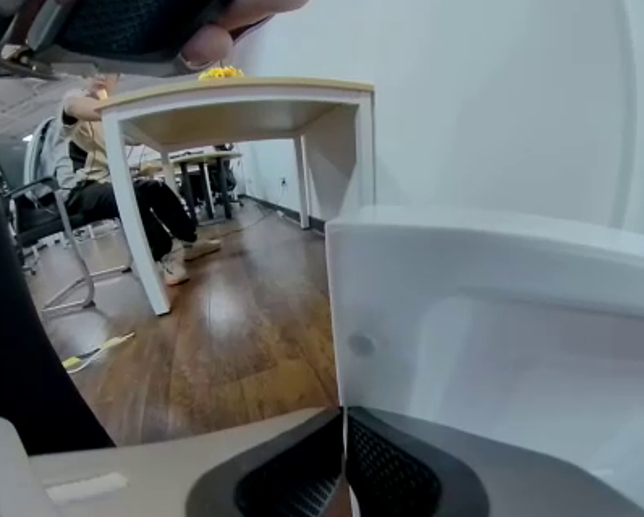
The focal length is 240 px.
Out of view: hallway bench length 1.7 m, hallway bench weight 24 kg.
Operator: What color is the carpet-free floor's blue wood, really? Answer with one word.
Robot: Brown
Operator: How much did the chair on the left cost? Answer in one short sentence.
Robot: The photo can't show what the chair cost.
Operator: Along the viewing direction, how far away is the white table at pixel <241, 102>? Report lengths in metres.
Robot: 0.732 metres
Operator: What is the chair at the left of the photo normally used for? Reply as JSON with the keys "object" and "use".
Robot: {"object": "chair", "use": "sitting on"}
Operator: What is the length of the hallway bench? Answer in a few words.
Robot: 1.7 m
